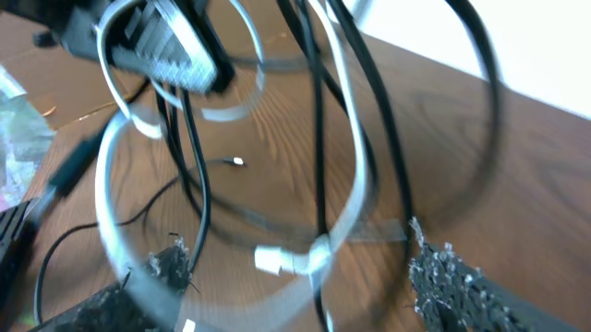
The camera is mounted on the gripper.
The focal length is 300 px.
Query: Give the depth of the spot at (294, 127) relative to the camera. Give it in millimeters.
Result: It's about 499 millimeters away.
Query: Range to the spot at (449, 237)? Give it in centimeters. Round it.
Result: Close to 29 centimeters.
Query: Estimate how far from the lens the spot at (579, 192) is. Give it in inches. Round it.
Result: Approximately 11 inches.
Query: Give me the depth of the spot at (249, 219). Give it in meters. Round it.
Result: Depth: 0.37 meters.
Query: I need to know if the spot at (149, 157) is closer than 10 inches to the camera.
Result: no
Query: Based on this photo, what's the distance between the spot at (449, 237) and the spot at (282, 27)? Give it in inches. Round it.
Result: Close to 30 inches.
